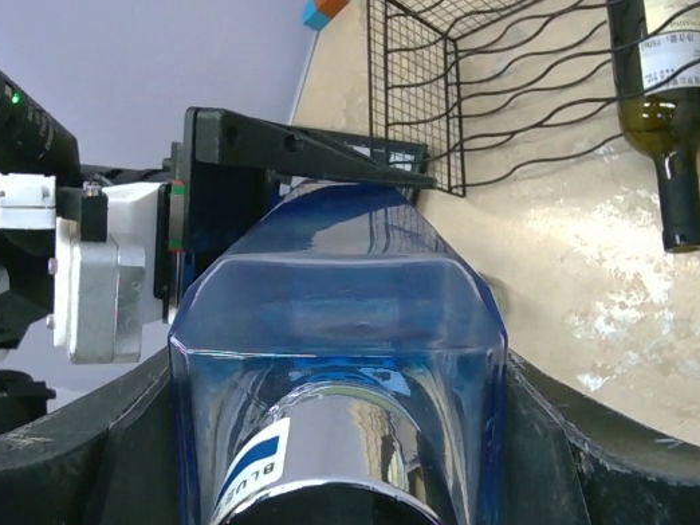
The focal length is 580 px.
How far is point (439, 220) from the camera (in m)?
0.674
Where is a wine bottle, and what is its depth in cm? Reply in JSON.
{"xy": [668, 83], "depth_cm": 43.2}
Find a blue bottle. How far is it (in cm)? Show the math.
Pixel: (337, 335)
Edges: (174, 380), (504, 382)
Apparent size = sqrt((504 - 174)^2 + (382 - 380)^2) = 330 px
Actual size ≈ 5.9 cm
Distance from the camera = focal length * actual size / apparent size = 580 * 5.9 / 330 = 10.4 cm
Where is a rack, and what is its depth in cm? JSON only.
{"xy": [487, 82], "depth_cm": 65.2}
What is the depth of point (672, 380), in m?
0.479
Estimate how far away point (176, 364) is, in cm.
10.2
